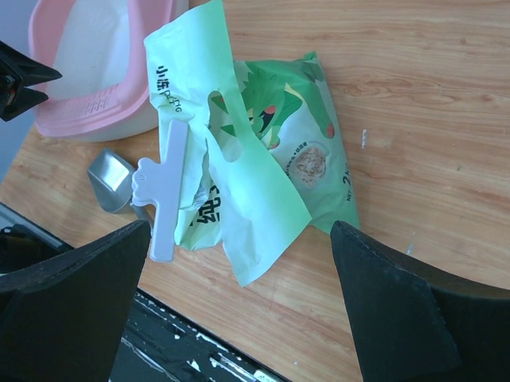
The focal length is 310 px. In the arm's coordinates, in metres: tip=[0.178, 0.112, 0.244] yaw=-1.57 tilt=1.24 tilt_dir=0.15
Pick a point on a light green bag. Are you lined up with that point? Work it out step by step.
Light green bag: pixel (240, 200)
Where the gripper would land if lowered straight down: (328, 269)
Gap right in the picture ≈ -0.053 m
Gap up in the picture ≈ 0.053 m
Picture right, in the arm's axes = (cos(yaw), sin(yaw)) = (cos(-1.57), sin(-1.57)) = (0.001, -1.000)
Picture up, in the arm's axes = (-sin(yaw), cos(yaw)) = (1.000, 0.001)
Move = gap right × picture right + gap up × picture up = -0.053 × (0.001, -1.000) + 0.053 × (1.000, 0.001) = (0.053, 0.053) m
New position = tip + move = (0.178, 0.112) + (0.053, 0.053) = (0.231, 0.165) m
Length of the move = √(0.053² + 0.053²) = 0.075 m
Lined up (within 0.02 m)? 0.075 ≥ 0.02, so no
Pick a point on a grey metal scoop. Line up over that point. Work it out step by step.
Grey metal scoop: pixel (110, 173)
Where the gripper would land if lowered straight down: (328, 269)
Gap right in the picture ≈ -0.342 m
Gap up in the picture ≈ 0.166 m
Picture right, in the arm's axes = (cos(yaw), sin(yaw)) = (cos(-1.57), sin(-1.57)) = (0.001, -1.000)
Picture up, in the arm's axes = (-sin(yaw), cos(yaw)) = (1.000, 0.001)
Move = gap right × picture right + gap up × picture up = -0.342 × (0.001, -1.000) + 0.166 × (1.000, 0.001) = (0.166, 0.342) m
New position = tip + move = (0.178, 0.112) + (0.166, 0.342) = (0.344, 0.454) m
Length of the move = √(0.166² + 0.342²) = 0.380 m
Lined up before the move (within 0.02 m)? 0.380 ≥ 0.02, so no
